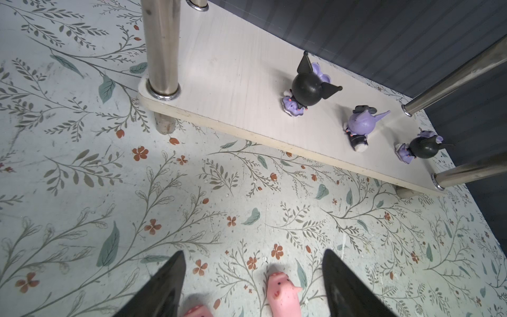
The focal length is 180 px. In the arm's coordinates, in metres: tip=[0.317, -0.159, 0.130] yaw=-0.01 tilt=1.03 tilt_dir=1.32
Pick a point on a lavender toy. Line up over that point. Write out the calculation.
Lavender toy: at (425, 145)
Spot straight below the gripper: (210, 264)
Gap right in the image ≈ 0.288 m
Gap up in the image ≈ 0.146 m
Image right, in the arm's axes = (cos(yaw), sin(yaw)) = (cos(-0.01), sin(-0.01)) = (1.000, -0.010)
Image up, in the arm's axes = (-sin(yaw), cos(yaw)) = (0.010, 1.000)
Move = gap right * image right + gap up * image up = 0.288 * (1.000, -0.010) + 0.146 * (0.010, 1.000) = (0.289, 0.143) m
Target = tip + move = (0.317, -0.159) + (0.289, 0.143) = (0.606, -0.016) m
Length of the move = sqrt(0.289^2 + 0.143^2) = 0.322 m
Lined up already (within 0.02 m)? 0.322 >= 0.02, so no
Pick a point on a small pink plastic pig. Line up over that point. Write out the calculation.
Small pink plastic pig: at (282, 291)
Spot straight below the gripper: (210, 264)
Gap right in the image ≈ 0.071 m
Gap up in the image ≈ -0.022 m
Image right, in the arm's axes = (cos(yaw), sin(yaw)) = (cos(-0.01), sin(-0.01)) = (1.000, -0.010)
Image up, in the arm's axes = (-sin(yaw), cos(yaw)) = (0.010, 1.000)
Move = gap right * image right + gap up * image up = 0.071 * (1.000, -0.010) + (-0.022) * (0.010, 1.000) = (0.071, -0.023) m
Target = tip + move = (0.317, -0.159) + (0.071, -0.023) = (0.388, -0.182) m
Length of the move = sqrt(0.071^2 + (-0.023)^2) = 0.075 m
Lined up already (within 0.02 m)? 0.075 >= 0.02, so no
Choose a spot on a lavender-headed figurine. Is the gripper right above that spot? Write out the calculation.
Lavender-headed figurine: at (360, 126)
Spot straight below the gripper: (210, 264)
Gap right in the image ≈ 0.168 m
Gap up in the image ≈ 0.155 m
Image right, in the arm's axes = (cos(yaw), sin(yaw)) = (cos(-0.01), sin(-0.01)) = (1.000, -0.010)
Image up, in the arm's axes = (-sin(yaw), cos(yaw)) = (0.010, 1.000)
Move = gap right * image right + gap up * image up = 0.168 * (1.000, -0.010) + 0.155 * (0.010, 1.000) = (0.170, 0.153) m
Target = tip + move = (0.317, -0.159) + (0.170, 0.153) = (0.487, -0.006) m
Length of the move = sqrt(0.170^2 + 0.153^2) = 0.229 m
Lined up (within 0.02 m)? 0.229 >= 0.02, so no
